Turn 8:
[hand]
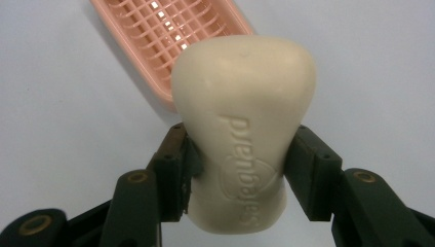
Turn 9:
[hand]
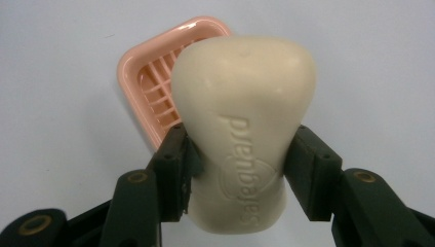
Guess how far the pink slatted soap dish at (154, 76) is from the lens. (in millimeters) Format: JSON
{"result_mm": 161}
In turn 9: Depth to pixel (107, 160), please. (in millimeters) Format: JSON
{"result_mm": 167}
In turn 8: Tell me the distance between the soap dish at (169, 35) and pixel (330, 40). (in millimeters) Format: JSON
{"result_mm": 148}
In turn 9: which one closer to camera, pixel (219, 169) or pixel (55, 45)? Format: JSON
{"result": "pixel (219, 169)"}
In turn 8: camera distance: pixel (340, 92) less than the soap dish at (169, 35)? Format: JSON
{"result": false}
